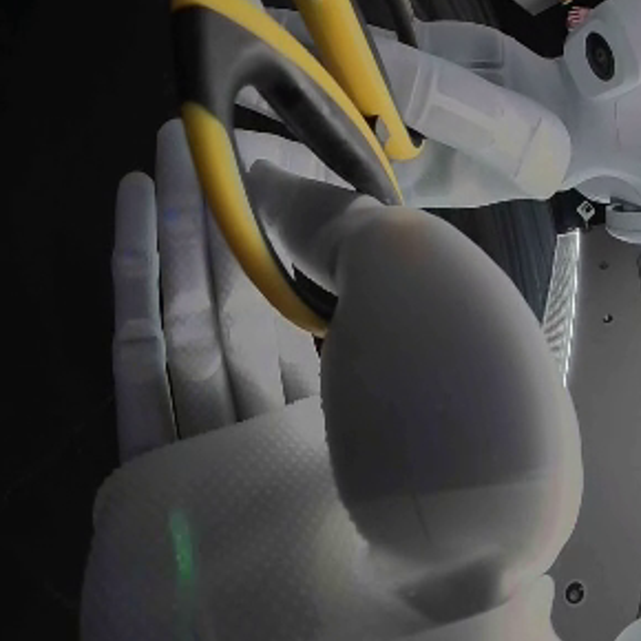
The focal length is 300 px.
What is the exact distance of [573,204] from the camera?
2.147 meters

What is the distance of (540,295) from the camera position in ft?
5.852

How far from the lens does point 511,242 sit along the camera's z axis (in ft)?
4.573

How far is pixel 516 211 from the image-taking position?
1.483 m

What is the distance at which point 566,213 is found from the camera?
7.359ft

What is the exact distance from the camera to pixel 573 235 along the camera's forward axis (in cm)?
222.7

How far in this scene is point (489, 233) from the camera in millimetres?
1208

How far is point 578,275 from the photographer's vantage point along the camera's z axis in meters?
1.886

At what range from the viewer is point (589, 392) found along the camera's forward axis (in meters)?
1.256
